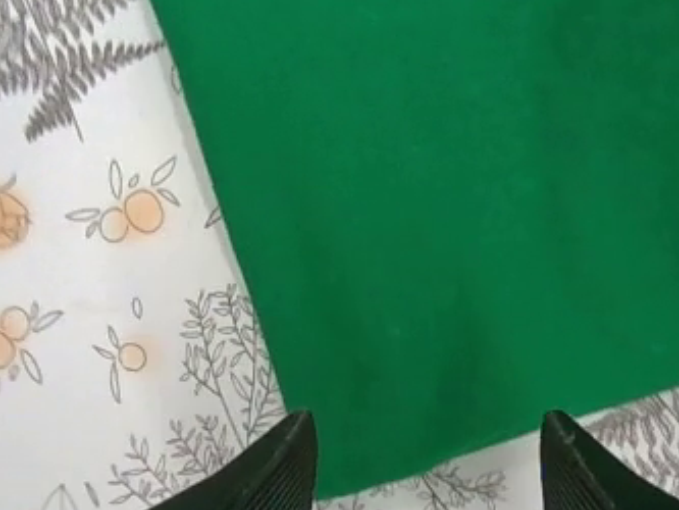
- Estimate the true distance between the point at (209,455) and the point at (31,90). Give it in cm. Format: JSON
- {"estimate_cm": 12.0}
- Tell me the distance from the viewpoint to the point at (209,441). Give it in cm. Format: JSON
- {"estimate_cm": 23.8}
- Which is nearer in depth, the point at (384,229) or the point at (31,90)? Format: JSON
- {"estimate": "point at (384,229)"}
